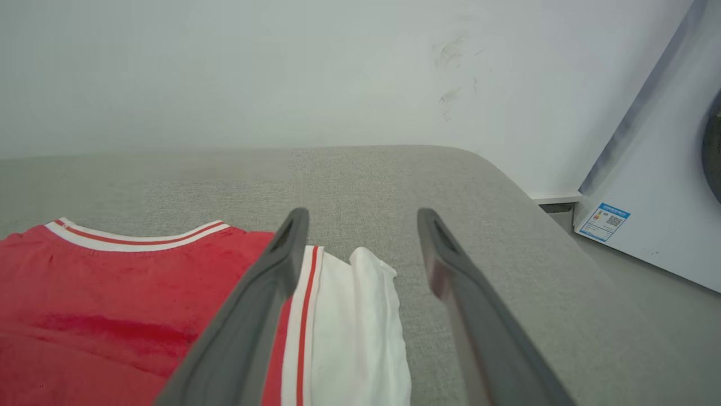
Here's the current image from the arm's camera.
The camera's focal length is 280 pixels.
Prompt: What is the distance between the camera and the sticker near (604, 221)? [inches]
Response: 28.8 in

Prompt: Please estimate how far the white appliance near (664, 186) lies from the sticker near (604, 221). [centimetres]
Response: 15.6 cm

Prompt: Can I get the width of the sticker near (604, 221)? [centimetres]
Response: 10.6 cm

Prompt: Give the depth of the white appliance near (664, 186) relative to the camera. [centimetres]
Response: 61.5 cm

